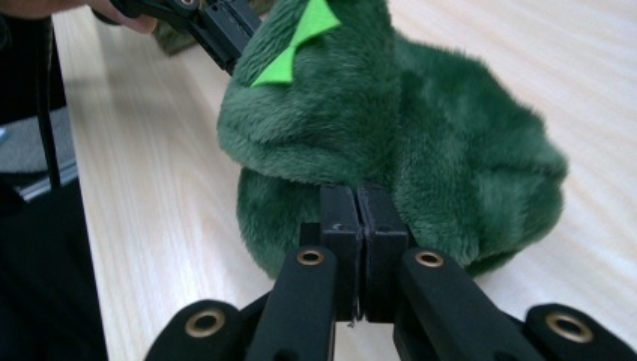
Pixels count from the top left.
Operator: Does the plush garment at (389,127) fall at a range of less than 70 mm from the camera?
Robot: no
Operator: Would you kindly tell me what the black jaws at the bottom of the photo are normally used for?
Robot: They are normally used for gripping and holding objects.
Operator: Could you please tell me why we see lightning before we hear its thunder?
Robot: Light travels through air much faster than sound does.
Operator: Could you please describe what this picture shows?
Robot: A dark green plush item with bright green felt spikes lies on a pale wood-grain table, with black gripper jaws at the bottom and another black gripper device near a hand at the upper left.
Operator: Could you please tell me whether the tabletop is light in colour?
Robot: Yes, the tabletop is light in colour.
